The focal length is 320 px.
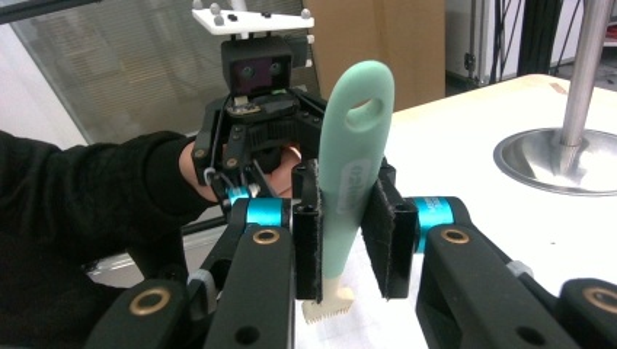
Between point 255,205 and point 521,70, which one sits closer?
point 255,205

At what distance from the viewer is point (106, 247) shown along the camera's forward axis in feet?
1.184

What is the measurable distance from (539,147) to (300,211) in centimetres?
41.3

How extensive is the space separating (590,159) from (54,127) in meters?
2.760

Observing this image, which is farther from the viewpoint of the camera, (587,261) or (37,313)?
(37,313)

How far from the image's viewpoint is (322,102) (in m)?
0.217

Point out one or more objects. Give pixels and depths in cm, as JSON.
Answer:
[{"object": "mint-green handle", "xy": [357, 138], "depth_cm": 8.0}]

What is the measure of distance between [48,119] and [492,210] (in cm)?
269.2

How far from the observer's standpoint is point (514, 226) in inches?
11.71

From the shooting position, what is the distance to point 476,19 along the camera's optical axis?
6.392ft

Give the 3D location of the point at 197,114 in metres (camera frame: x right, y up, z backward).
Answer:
(-0.831, 0.448, -2.358)

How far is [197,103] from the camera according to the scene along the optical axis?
91.74 inches

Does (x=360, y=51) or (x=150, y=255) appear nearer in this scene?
(x=150, y=255)

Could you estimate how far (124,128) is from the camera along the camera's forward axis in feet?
7.533

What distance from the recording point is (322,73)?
5.999ft

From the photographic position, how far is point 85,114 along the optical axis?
2187mm

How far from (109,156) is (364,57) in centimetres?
171.7

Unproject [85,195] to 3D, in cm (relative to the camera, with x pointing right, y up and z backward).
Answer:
(-24.0, -2.3, -33.7)
